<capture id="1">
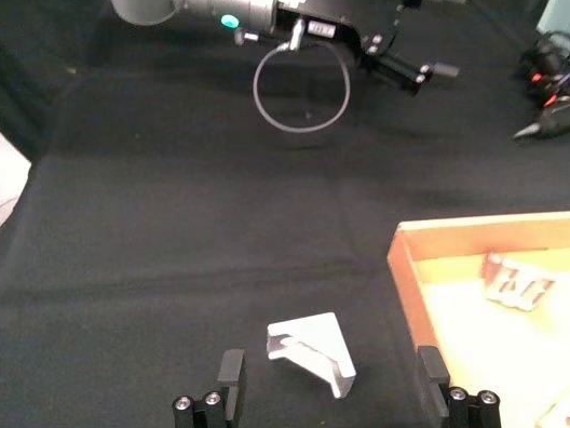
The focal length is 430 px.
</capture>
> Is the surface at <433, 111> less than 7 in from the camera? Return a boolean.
False
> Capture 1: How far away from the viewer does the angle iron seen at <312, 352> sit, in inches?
The camera is 10.2 in from the angle iron seen at <312, 352>.
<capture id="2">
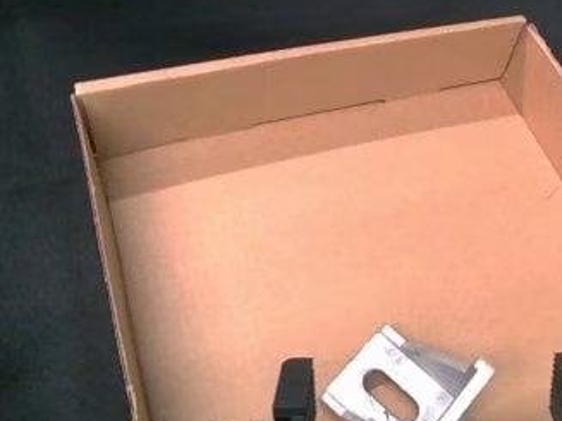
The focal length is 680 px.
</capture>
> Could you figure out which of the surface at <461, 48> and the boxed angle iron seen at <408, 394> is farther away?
The surface at <461, 48> is farther.
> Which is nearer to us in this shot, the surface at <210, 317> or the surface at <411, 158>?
The surface at <210, 317>, it seems.
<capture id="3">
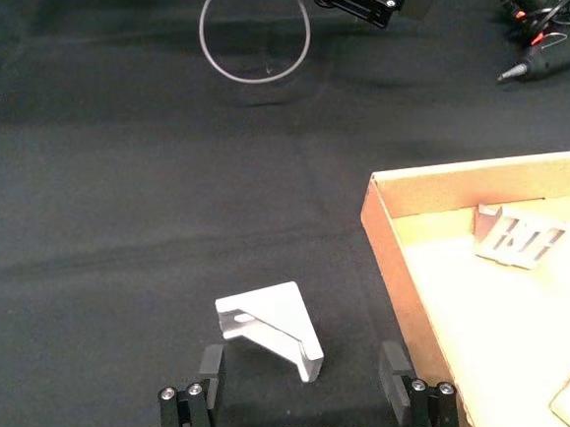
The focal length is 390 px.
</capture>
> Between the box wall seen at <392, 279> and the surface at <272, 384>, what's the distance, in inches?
About 3.3 in apart.
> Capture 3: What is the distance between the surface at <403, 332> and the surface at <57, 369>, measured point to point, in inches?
Around 7.0 in, point to point.
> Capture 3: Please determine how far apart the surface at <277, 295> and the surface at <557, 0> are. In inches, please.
The distance is about 16.0 in.
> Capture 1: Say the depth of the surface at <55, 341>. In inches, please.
10.4 in or so.
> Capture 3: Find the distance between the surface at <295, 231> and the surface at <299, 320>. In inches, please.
It comes to 3.2 in.
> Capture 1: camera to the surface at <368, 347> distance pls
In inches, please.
10.7 in from the camera.
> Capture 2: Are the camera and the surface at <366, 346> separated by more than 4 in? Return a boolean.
True
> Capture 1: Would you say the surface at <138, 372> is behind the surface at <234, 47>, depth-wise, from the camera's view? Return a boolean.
False
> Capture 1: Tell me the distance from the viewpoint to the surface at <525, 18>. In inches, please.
Somewhere near 23.2 in.
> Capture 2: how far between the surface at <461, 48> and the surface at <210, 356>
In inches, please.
Close to 6.8 in.
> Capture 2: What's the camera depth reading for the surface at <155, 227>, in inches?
It's roughly 10.8 in from the lens.
